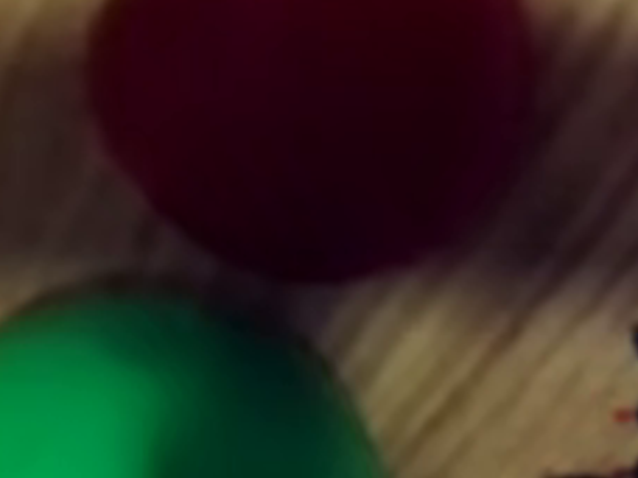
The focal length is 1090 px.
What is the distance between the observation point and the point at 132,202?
155mm

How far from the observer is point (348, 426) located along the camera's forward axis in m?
0.131

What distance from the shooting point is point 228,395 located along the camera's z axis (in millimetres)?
117

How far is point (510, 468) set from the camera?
6.16 inches

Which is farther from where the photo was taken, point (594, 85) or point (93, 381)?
point (594, 85)

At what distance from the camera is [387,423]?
15.9cm

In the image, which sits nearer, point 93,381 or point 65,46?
point 93,381

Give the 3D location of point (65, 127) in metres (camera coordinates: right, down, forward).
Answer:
(-0.036, -0.016, 0.153)

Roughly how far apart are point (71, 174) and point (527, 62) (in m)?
0.066

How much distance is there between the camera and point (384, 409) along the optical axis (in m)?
0.158

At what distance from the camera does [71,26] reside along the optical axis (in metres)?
0.150

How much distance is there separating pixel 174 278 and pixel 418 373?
38 mm

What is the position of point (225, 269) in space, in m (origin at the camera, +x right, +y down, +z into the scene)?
(-0.013, 0.004, 0.155)

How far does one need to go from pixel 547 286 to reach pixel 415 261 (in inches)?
0.87

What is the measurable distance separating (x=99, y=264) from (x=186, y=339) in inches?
1.58

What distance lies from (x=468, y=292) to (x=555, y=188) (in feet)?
0.063

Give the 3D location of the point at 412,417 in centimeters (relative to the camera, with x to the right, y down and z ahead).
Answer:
(1.4, 2.6, 15.8)

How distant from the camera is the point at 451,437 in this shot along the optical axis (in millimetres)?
157

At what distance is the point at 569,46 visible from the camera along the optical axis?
0.473 feet

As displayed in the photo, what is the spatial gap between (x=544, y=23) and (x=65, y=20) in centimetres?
6.7
